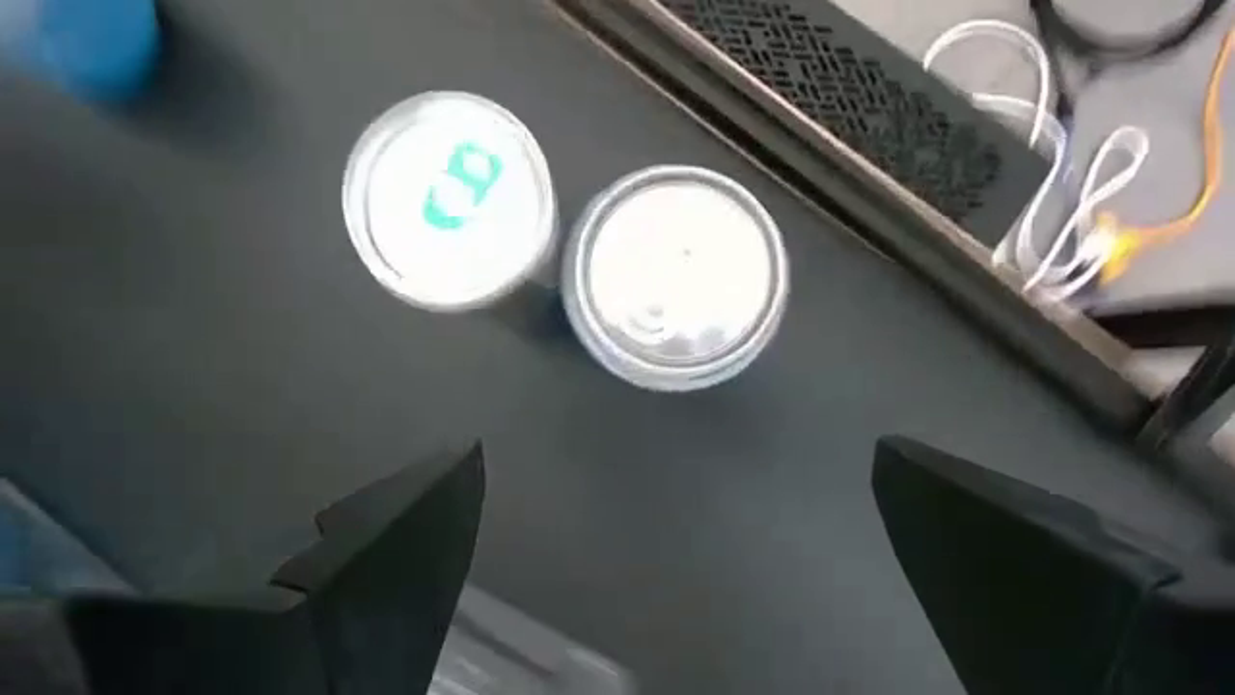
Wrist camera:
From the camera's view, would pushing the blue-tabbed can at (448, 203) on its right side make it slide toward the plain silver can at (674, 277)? No.
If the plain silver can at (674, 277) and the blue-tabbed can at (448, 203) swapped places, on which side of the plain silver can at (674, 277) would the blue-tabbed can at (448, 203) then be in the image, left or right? Right.
